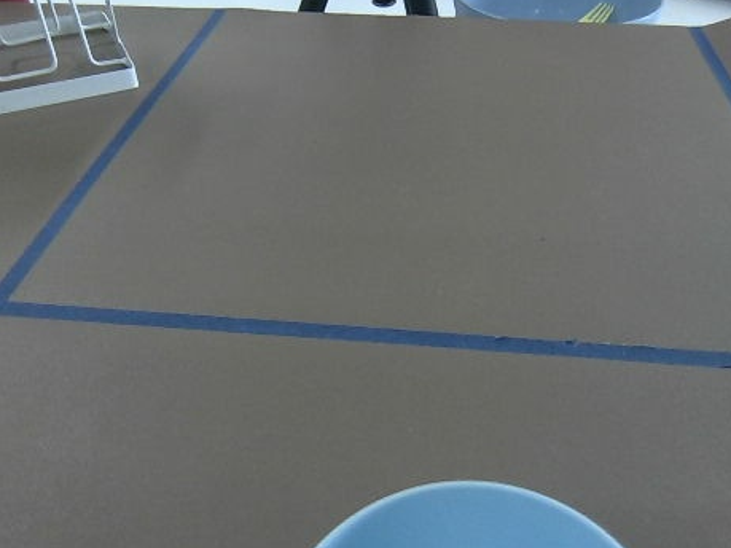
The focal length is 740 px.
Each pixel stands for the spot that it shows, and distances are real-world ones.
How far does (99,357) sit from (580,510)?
8.13 inches

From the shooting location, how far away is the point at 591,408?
11.50 inches

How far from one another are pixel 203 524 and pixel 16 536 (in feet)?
0.208

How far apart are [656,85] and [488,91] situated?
0.121 metres

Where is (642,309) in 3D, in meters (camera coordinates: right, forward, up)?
(0.128, 0.339, -0.017)

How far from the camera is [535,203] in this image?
1.351ft

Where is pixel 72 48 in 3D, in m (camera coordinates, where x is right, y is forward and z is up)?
(-0.224, 0.581, 0.172)

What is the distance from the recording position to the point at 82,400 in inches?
11.87

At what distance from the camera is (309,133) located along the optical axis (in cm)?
47.9

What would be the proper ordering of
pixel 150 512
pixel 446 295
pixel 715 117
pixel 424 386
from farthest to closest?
1. pixel 715 117
2. pixel 446 295
3. pixel 424 386
4. pixel 150 512

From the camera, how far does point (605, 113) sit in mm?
496

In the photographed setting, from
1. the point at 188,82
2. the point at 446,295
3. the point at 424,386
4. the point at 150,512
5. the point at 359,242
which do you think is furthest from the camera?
the point at 188,82

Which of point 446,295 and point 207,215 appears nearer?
point 446,295

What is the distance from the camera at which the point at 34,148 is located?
1.538 feet

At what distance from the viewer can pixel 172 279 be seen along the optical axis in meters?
0.363

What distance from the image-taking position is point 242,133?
481 mm

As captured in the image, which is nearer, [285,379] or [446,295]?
[285,379]

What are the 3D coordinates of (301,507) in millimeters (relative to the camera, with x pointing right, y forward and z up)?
(-23, 259, -83)

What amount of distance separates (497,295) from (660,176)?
0.503 ft

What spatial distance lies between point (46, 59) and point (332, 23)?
0.735ft

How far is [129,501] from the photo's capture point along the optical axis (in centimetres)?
26.3

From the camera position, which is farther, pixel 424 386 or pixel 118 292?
pixel 118 292

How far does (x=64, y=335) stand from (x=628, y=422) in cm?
24.4
